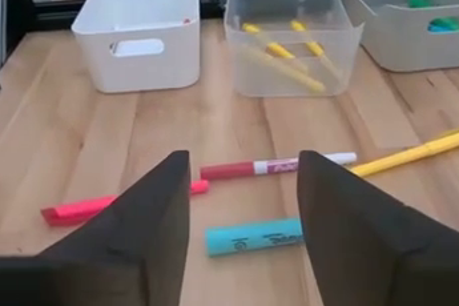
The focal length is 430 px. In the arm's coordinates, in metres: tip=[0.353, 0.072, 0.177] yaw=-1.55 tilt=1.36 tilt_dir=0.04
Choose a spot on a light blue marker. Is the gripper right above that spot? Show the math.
Light blue marker: pixel (250, 237)
Spot straight below the gripper: below the image
Error right in the image ≈ 0.007 m
Error up in the image ≈ 0.121 m
Image right, in the arm's axes = (cos(yaw), sin(yaw)) = (cos(-1.55), sin(-1.55)) = (0.021, -1.000)
Image up, in the arm's axes = (-sin(yaw), cos(yaw)) = (1.000, 0.021)
Move = error right × image right + error up × image up = 0.007 × (0.021, -1.000) + 0.121 × (1.000, 0.021) = (0.121, -0.004) m
Goal = tip + move = (0.353, 0.072) + (0.121, -0.004) = (0.474, 0.068) m
Length of the move = √(0.121² + (-0.004)²) = 0.121 m
Lined up (within 0.02 m)? 0.121 ≥ 0.02, so no
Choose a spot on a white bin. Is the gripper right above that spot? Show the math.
White bin: pixel (144, 61)
Spot straight below the gripper: below the image
Error right in the image ≈ -0.090 m
Error up in the image ≈ 0.330 m
Image right, in the arm's axes = (cos(yaw), sin(yaw)) = (cos(-1.55), sin(-1.55)) = (0.021, -1.000)
Image up, in the arm's axes = (-sin(yaw), cos(yaw)) = (1.000, 0.021)
Move = error right × image right + error up × image up = -0.090 × (0.021, -1.000) + 0.330 × (1.000, 0.021) = (0.328, 0.097) m
Goal = tip + move = (0.353, 0.072) + (0.328, 0.097) = (0.681, 0.169) m
Length of the move = √(0.328² + 0.097²) = 0.342 m
Lined up (within 0.02 m)? 0.342 ≥ 0.02, so no
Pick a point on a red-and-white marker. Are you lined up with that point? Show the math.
Red-and-white marker: pixel (268, 166)
Spot straight below the gripper: below the image
Error right in the image ≈ 0.027 m
Error up in the image ≈ 0.195 m
Image right, in the arm's axes = (cos(yaw), sin(yaw)) = (cos(-1.55), sin(-1.55)) = (0.021, -1.000)
Image up, in the arm's axes = (-sin(yaw), cos(yaw)) = (1.000, 0.021)
Move = error right × image right + error up × image up = 0.027 × (0.021, -1.000) + 0.195 × (1.000, 0.021) = (0.196, -0.023) m
Goal = tip + move = (0.353, 0.072) + (0.196, -0.023) = (0.549, 0.049) m
Length of the move = √(0.196² + (-0.023)²) = 0.197 m
Lined up (within 0.02 m)? 0.197 ≥ 0.02, so no
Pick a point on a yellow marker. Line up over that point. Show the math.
Yellow marker: pixel (457, 139)
Spot straight below the gripper: below the image
Error right in the image ≈ 0.194 m
Error up in the image ≈ 0.215 m
Image right, in the arm's axes = (cos(yaw), sin(yaw)) = (cos(-1.55), sin(-1.55)) = (0.021, -1.000)
Image up, in the arm's axes = (-sin(yaw), cos(yaw)) = (1.000, 0.021)
Move = error right × image right + error up × image up = 0.194 × (0.021, -1.000) + 0.215 × (1.000, 0.021) = (0.219, -0.189) m
Goal = tip + move = (0.353, 0.072) + (0.219, -0.189) = (0.572, -0.117) m
Length of the move = √(0.219² + (-0.189)²) = 0.289 m
Lined up before moving (within 0.02 m)? 0.289 ≥ 0.02, so no
